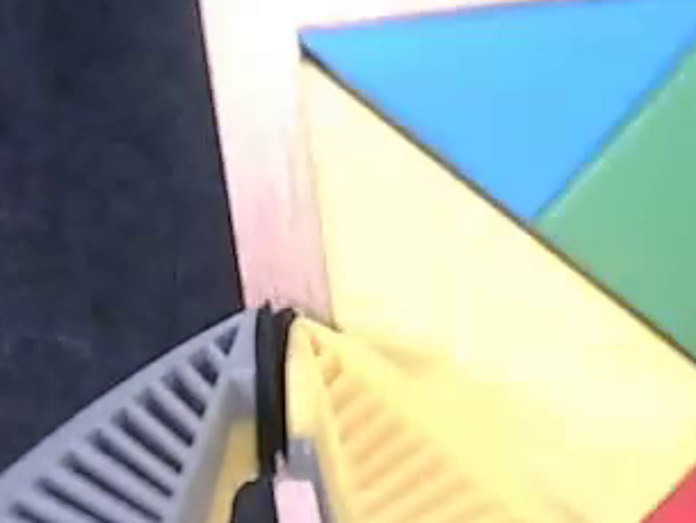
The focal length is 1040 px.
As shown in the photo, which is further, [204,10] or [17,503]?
[204,10]

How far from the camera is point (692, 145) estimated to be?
11.6 centimetres

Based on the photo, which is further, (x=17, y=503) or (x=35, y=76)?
(x=35, y=76)

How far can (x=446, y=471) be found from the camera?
0.097 m

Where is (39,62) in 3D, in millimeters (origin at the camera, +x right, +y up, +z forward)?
(-36, 23, 119)

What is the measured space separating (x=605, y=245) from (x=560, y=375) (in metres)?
0.016

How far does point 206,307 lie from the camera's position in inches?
5.07

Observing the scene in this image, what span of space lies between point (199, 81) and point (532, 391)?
0.053 metres

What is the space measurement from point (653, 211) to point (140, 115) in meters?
0.060

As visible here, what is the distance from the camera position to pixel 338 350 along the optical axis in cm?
11.2

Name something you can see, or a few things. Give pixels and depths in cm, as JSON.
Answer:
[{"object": "light blue triangle", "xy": [530, 87], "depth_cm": 11.5}, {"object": "yellow triangle", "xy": [484, 314], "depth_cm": 12.1}]

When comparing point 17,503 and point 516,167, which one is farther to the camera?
point 516,167

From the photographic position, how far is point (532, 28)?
113mm

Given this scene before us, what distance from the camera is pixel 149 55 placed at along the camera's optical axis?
0.119m

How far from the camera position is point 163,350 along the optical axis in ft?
0.429

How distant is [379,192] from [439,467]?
35mm

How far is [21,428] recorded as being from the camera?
13.4 centimetres

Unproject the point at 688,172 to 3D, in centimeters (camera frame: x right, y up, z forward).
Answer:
(3.8, 1.0, 11.7)
